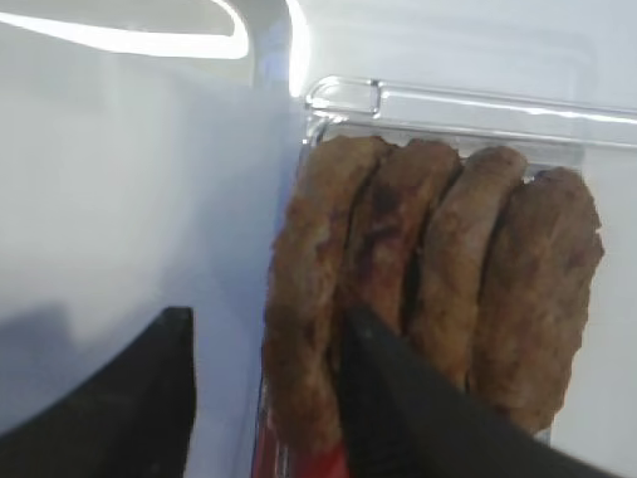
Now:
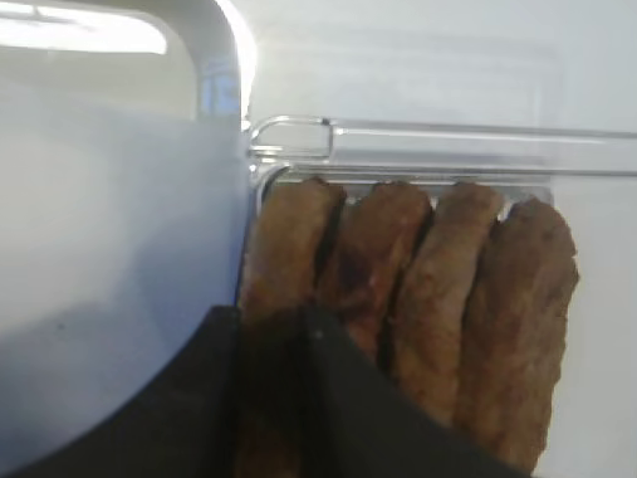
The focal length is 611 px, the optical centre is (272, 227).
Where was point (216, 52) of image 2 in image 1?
[273, 27]
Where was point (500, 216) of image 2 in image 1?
[527, 179]
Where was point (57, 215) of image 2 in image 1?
[133, 168]
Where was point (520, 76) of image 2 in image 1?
[553, 55]
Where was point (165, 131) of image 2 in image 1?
[226, 97]
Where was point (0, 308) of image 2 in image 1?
[83, 246]
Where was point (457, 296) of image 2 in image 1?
[481, 235]
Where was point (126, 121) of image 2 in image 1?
[193, 88]
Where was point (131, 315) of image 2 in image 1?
[192, 258]
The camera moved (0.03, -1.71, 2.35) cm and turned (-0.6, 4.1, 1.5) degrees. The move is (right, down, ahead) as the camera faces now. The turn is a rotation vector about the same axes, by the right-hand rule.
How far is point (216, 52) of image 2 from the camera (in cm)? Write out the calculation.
In image 1: (273, 27)
Lens distortion: small
Without the rotation = (273, 27) rotated by (0.6, -4.1, -1.5) degrees = (224, 20)
Shift in y = 20 - 52 = -32 px
Pixels from centre = 20 - 227 = -207 px
Depth = (focal length * move down - pixels from centre * move ahead) / shift = (611 * (-1.71) - (-207) * 2.35) / (-32) = (-1044.81 - (-486.45)) / (-32) = -558.36 / (-32) = 17.4 cm
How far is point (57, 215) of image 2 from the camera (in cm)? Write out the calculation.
In image 1: (133, 168)
Lens distortion: small
Without the rotation = (133, 168) rotated by (0.6, -4.1, -1.5) degrees = (84, 165)
Shift in y = 165 - 215 = -50 px
Pixels from centre = 165 - 227 = -62 px
Depth = (focal length * move down - pixels from centre * move ahead) / shift = (611 * (-1.71) - (-62) * 2.35) / (-50) = (-1044.81 - (-145.7)) / (-50) = -899.11 / (-50) = 18.0 cm
